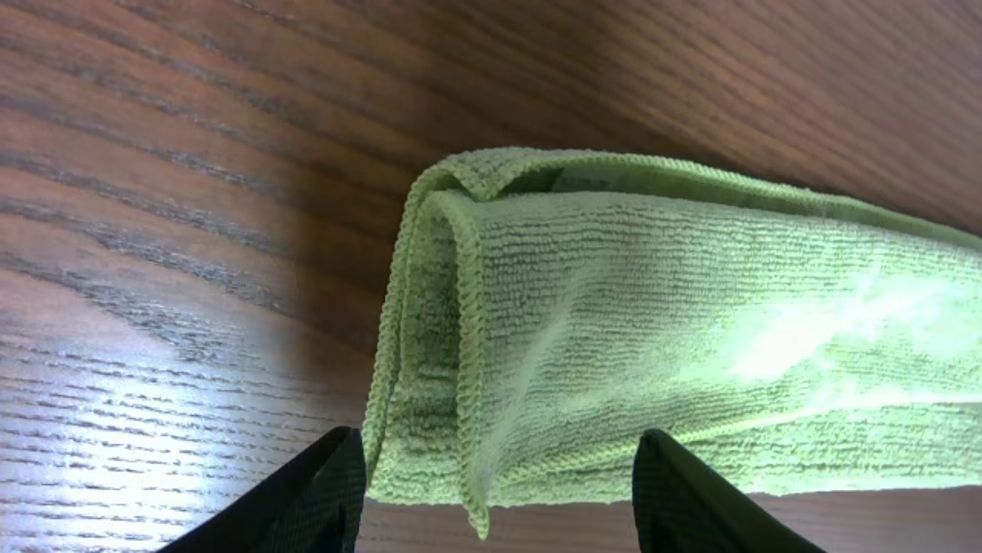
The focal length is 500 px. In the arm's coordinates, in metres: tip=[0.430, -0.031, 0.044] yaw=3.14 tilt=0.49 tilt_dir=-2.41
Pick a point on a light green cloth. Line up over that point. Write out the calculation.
Light green cloth: pixel (738, 312)
Going straight down, the gripper lands at: (437, 388)
Offset right in the image ≈ 0.092 m
Offset up in the image ≈ 0.016 m
Image right, in the arm's axes = (cos(yaw), sin(yaw)) = (cos(3.14), sin(3.14)) = (-1.000, 0.002)
Image up, in the arm's axes = (-sin(yaw), cos(yaw)) = (-0.002, -1.000)
Move = offset right · image right + offset up · image up = 0.092 · (-1.000, 0.002) + 0.016 · (-0.002, -1.000) = (-0.092, -0.016) m
Goal = tip + move = (0.430, -0.031) + (-0.092, -0.016) = (0.338, -0.047) m
Length of the move = √((-0.092)² + (-0.016)²) = 0.093 m
Lined up before moving (within 0.02 m)? 0.093 ≥ 0.02, so no
